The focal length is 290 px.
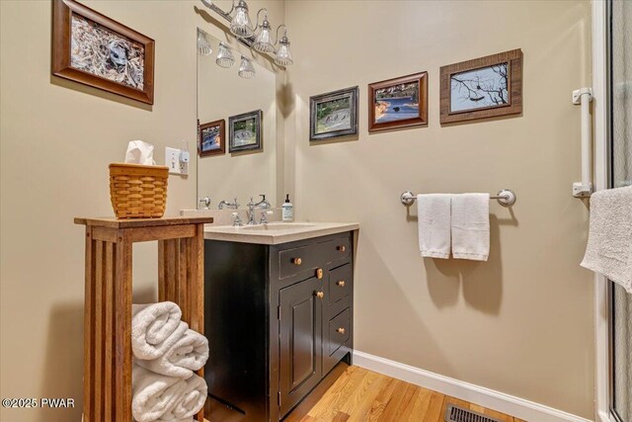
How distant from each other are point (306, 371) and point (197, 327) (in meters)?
0.63

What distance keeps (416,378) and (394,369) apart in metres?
0.12

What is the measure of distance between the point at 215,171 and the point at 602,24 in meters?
1.86

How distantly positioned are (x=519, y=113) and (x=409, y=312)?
3.82 feet

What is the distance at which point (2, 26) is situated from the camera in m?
0.92

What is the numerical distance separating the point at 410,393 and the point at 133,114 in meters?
1.91

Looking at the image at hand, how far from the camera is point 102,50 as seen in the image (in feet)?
3.74

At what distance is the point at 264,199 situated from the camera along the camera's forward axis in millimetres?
1957

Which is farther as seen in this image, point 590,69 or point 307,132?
point 307,132

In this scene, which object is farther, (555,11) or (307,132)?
(307,132)

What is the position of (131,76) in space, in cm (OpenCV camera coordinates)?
(-78, -57, 123)

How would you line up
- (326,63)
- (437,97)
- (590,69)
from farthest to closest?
(326,63) > (437,97) > (590,69)

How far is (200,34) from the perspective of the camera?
1.52 m

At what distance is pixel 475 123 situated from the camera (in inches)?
58.1

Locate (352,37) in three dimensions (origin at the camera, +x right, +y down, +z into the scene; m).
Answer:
(0.23, -1.11, 1.85)

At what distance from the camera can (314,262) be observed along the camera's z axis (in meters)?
1.43

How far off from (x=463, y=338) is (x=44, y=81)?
210 cm

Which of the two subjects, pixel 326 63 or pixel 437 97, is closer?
pixel 437 97

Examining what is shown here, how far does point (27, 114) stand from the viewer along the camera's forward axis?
0.97 m

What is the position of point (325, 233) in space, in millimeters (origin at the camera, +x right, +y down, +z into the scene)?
(48, 115, 1476)

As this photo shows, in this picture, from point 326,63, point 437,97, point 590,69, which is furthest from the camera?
point 326,63

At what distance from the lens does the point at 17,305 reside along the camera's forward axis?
95 centimetres

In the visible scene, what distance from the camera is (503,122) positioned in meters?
1.42
